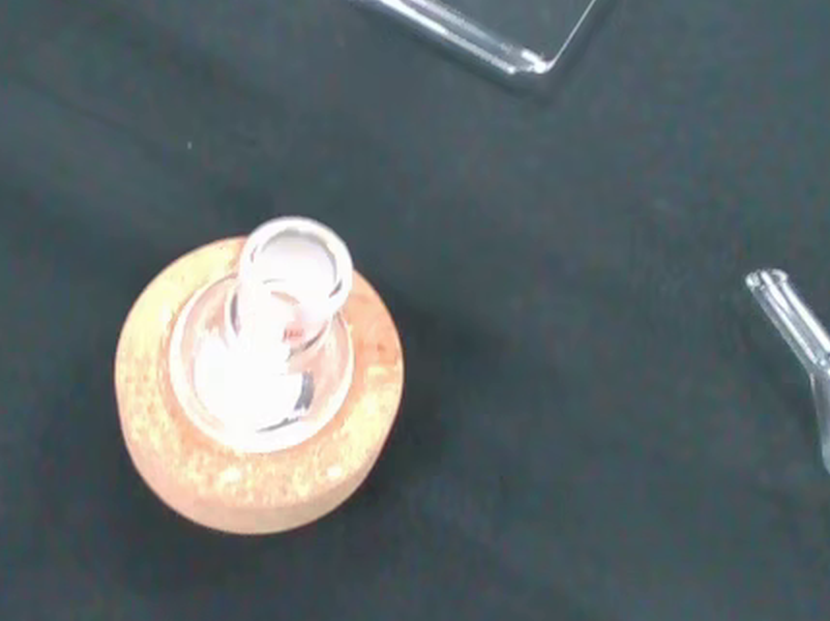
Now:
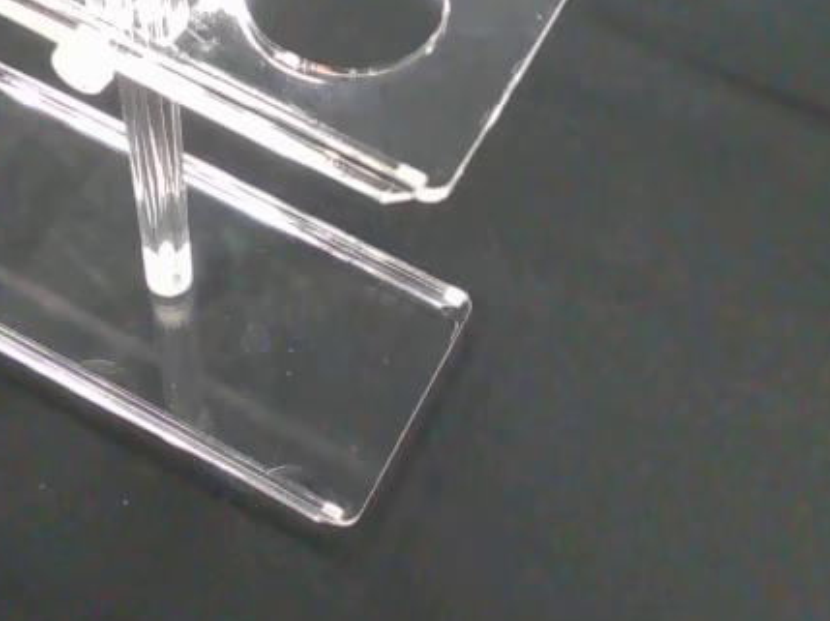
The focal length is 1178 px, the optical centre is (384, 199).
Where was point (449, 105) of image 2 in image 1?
out of view
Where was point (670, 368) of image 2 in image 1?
out of view
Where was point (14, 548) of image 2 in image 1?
[248, 63]
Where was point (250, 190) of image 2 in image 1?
out of view
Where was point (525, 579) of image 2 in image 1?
[697, 131]
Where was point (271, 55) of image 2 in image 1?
out of view
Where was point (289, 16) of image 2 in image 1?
out of view
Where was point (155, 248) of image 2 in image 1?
out of view
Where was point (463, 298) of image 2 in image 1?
out of view
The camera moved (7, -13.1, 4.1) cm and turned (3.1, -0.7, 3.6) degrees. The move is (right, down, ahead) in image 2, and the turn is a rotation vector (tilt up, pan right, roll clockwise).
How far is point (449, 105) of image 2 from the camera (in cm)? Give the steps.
Same point in image 1: out of view, so can't triangulate
Estimated depth ≈ 24.7 cm
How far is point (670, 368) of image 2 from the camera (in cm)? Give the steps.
Same point in image 1: out of view, so can't triangulate
Estimated depth ≈ 42.9 cm
